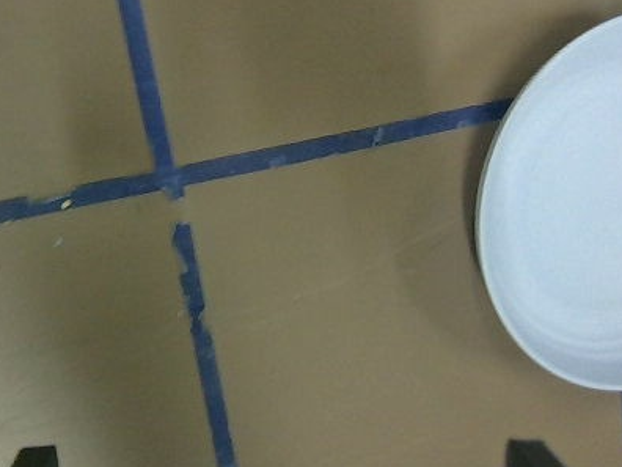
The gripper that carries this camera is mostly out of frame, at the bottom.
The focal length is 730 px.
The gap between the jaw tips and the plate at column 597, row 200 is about 30.4 centimetres.
